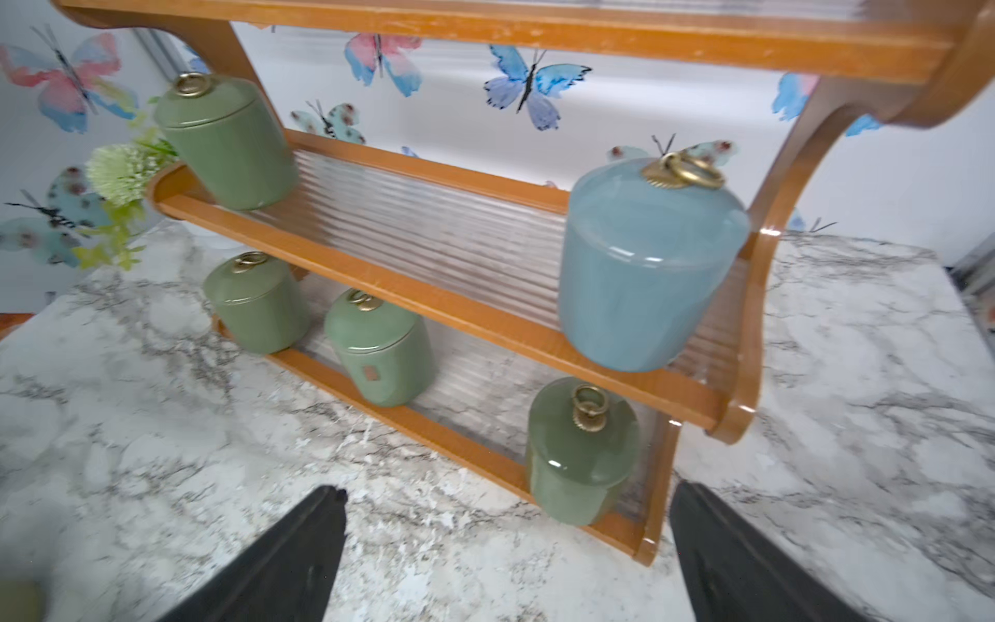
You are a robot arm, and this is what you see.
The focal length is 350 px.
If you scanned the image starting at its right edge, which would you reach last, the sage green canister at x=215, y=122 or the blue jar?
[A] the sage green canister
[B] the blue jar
A
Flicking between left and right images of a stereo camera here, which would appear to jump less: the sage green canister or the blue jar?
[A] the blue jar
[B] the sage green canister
B
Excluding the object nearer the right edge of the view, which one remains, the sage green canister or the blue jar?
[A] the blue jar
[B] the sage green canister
B
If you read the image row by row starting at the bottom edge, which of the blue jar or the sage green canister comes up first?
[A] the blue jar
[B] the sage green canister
A
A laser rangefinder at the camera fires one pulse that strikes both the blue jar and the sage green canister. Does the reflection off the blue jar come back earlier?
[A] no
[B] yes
B
